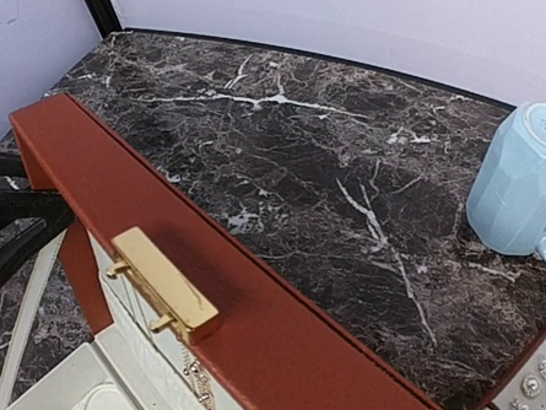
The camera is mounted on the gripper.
depth to the spot at pixel <524, 49>	14.6 inches
the spot at pixel <498, 249> depth	12.3 inches
which nearer the spot at pixel <215, 70> or the spot at pixel <357, 251>	The spot at pixel <357, 251>
3D distance between the spot at pixel <498, 249> and the spot at pixel <357, 251>	4.7 inches
sensor-to-spot at pixel <482, 348> distance	10.8 inches
camera-to-spot at pixel <249, 216> distance	14.6 inches
range to the spot at pixel <336, 375>	3.1 inches
